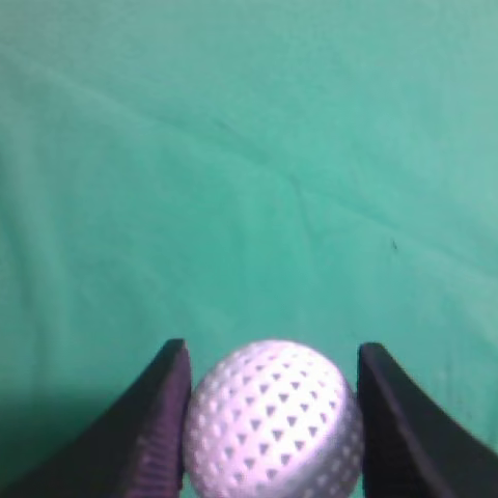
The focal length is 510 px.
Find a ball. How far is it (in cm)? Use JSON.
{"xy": [274, 427], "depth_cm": 9.0}
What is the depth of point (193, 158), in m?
0.280
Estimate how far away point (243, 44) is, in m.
0.280
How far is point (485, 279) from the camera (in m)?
0.268
